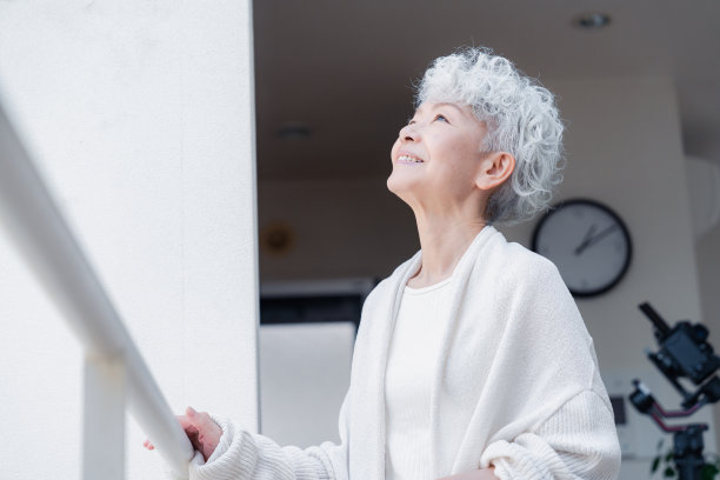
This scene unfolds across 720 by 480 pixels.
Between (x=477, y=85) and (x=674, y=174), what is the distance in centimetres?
295

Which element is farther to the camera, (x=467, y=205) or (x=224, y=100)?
(x=224, y=100)

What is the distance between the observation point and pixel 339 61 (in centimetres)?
400

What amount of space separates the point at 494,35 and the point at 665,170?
1.06 meters

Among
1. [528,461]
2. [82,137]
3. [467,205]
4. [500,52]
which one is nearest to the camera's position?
[528,461]

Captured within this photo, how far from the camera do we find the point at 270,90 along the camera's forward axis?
431 cm

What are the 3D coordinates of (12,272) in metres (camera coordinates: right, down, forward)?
(-0.65, 0.06, 1.83)

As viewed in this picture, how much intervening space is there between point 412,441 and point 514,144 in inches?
20.5

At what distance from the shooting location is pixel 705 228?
15.9ft

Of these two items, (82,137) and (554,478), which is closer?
(554,478)

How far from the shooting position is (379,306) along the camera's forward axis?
1.59 meters

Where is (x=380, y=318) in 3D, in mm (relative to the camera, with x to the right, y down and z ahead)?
(33, 125, 1562)

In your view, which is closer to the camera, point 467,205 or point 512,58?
point 467,205

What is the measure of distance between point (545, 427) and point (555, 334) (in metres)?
0.13

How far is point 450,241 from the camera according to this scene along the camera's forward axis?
1.57m

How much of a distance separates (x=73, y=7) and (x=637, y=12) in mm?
2416

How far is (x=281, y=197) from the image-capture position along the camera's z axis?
581 centimetres

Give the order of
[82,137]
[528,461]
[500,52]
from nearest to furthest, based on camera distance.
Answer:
1. [528,461]
2. [82,137]
3. [500,52]

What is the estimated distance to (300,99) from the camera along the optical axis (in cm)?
442

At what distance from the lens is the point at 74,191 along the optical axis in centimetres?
187

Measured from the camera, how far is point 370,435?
145 centimetres

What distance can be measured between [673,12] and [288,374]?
10.7 feet

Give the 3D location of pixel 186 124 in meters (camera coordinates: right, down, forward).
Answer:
(-0.34, -0.23, 1.91)
